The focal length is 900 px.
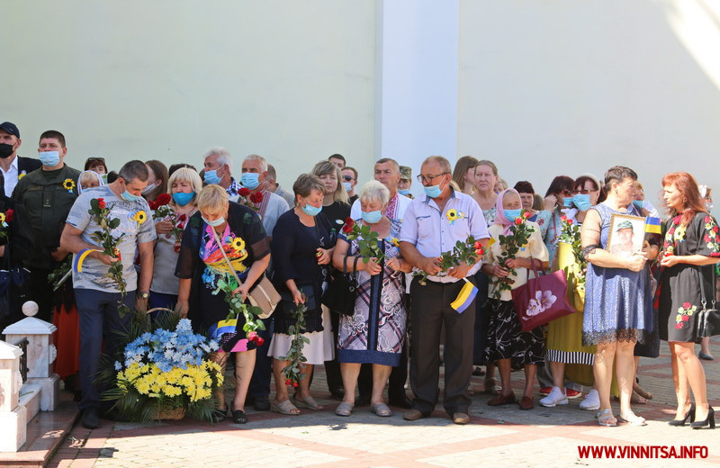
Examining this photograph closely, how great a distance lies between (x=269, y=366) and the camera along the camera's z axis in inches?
296

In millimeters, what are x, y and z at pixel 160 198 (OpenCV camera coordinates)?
(-1624, -290, 7324)

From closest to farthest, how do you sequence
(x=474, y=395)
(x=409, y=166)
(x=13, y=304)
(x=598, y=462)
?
(x=598, y=462), (x=13, y=304), (x=474, y=395), (x=409, y=166)

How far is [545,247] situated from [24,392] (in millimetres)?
4503

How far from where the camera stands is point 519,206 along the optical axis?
7852mm

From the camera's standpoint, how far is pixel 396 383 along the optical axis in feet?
25.7

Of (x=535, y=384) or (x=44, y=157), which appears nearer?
(x=44, y=157)

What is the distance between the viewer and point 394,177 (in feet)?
27.0

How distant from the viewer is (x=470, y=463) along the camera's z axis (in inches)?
227

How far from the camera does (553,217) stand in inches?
330

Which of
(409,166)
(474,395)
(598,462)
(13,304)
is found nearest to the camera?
(598,462)

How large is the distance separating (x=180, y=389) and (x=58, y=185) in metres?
2.15

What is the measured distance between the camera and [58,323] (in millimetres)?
7496

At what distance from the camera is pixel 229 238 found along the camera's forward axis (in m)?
6.88

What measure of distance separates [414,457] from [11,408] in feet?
8.49

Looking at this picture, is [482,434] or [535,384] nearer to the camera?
[482,434]

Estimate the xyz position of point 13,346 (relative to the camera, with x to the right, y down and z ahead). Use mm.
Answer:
(-2225, 726, 5781)

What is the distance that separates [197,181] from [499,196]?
8.62 ft

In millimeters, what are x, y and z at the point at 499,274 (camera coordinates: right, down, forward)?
(1193, 351, 7715)

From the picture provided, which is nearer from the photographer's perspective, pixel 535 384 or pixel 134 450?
pixel 134 450

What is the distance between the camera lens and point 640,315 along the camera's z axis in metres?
7.06

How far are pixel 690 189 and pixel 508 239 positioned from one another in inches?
59.8

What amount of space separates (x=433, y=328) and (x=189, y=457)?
92.9 inches
